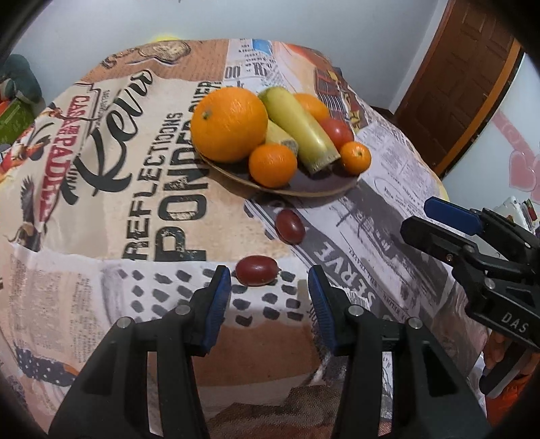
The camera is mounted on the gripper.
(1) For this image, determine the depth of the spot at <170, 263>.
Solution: 0.133 m
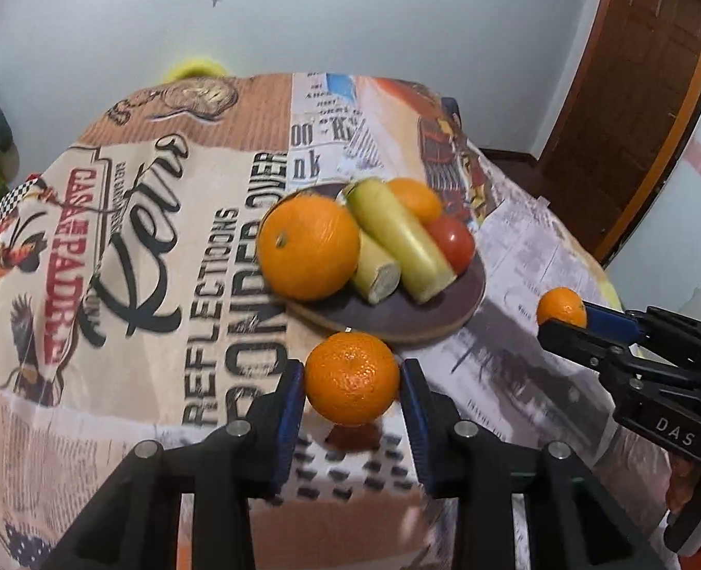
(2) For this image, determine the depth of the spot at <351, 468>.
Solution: 0.157 m
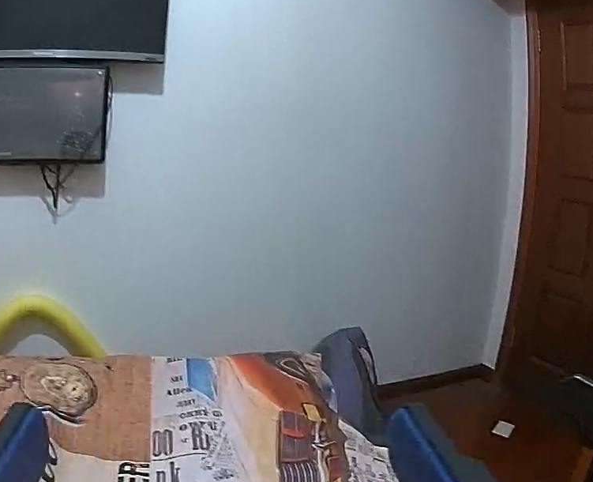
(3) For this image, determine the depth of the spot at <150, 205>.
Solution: 1.461 m
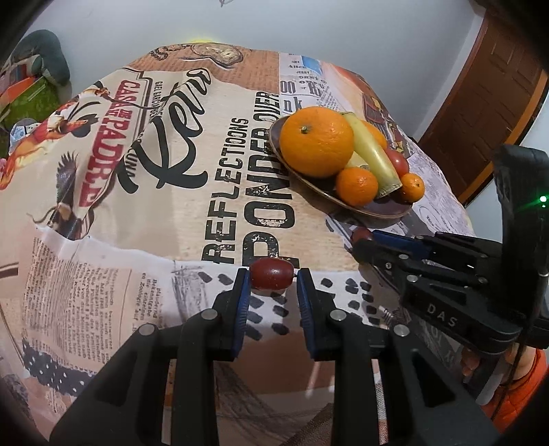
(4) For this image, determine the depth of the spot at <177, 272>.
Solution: 0.129 m
